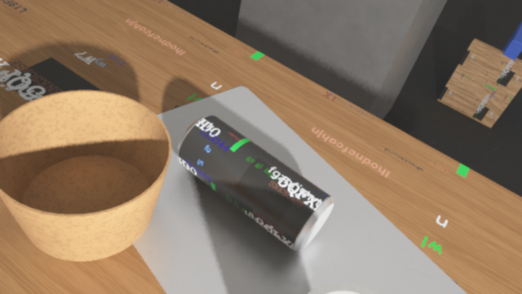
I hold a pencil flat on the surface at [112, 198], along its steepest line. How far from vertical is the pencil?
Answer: About 90°
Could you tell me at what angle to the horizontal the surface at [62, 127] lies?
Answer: About 81°
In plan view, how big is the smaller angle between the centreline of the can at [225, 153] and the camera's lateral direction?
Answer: About 38°
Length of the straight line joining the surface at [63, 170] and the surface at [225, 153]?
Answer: About 137 millimetres
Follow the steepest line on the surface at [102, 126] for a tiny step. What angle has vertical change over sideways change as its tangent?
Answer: About 81°
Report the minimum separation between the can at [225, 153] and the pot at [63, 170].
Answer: About 23 millimetres
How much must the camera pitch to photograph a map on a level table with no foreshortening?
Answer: About 46°
